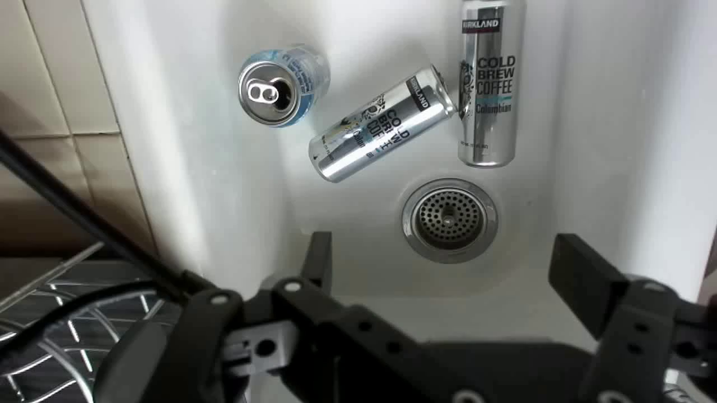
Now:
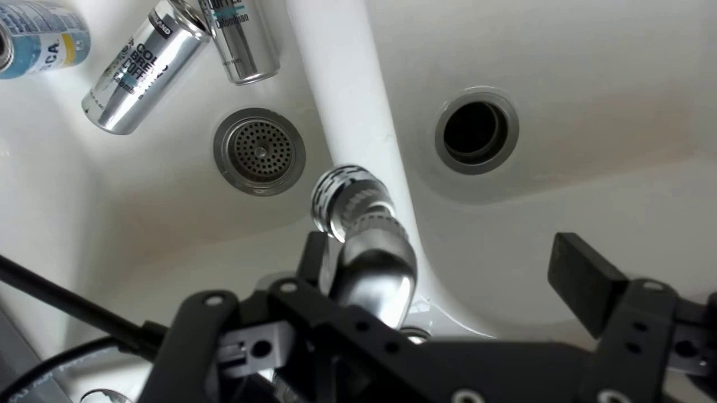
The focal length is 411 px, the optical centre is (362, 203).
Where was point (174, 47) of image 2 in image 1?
[422, 116]
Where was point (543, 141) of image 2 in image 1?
out of view
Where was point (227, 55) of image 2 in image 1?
[470, 137]
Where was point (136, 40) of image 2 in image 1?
[387, 103]
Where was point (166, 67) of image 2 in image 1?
[404, 132]
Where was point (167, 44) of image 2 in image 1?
[417, 113]
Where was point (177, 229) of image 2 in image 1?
[341, 271]
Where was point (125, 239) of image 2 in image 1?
[294, 271]
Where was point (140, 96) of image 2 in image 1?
[368, 153]
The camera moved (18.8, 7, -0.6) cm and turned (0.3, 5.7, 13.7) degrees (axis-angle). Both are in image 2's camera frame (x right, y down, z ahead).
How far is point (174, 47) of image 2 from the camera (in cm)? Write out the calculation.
In image 1: (422, 116)
Lens distortion: small
Without the rotation = (422, 116) rotated by (-0.3, -5.7, -13.7) degrees = (359, 112)
Shift in x = 359 - 174 = 185 px
Pixels from centre = 359 - 362 = -3 px
Depth = (focal length * move right - pixels from centre * move ahead) / shift = (411 * 18.8 - (-3) * (-0.6)) / 185 = (7726.8 - 1.8) / 185 = 7725 / 185 = 41.8 cm
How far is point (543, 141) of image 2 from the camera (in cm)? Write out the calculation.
In image 1: out of view, so can't triangulate
Depth ~ 57.9 cm
